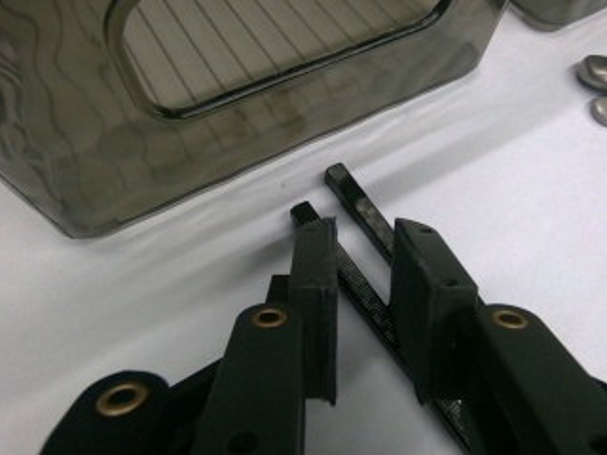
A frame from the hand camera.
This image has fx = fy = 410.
[request] Depth to point x=55, y=93, please. In m, please.
[reply] It's about 0.077 metres away.
[request] Depth to point x=205, y=323, please. In m, please.
[reply] It's about 0.110 metres away.
[request] Depth to point x=556, y=21, please. In m, please.
[reply] It's about 0.154 metres away.
[request] Depth to point x=598, y=67, please. In m, please.
[reply] It's about 0.140 metres away.
[request] Depth to point x=160, y=133, please. In m, please.
[reply] It's about 0.097 metres away.
[request] Depth to point x=152, y=35, please. In m, please.
[reply] It's about 0.155 metres away.
[request] For this image, determine the depth of point x=35, y=109. In m, please.
[reply] Roughly 0.078 metres.
[request] How far is point x=35, y=109 away from point x=152, y=35 (m)?
[reply] Roughly 0.092 metres in a straight line.
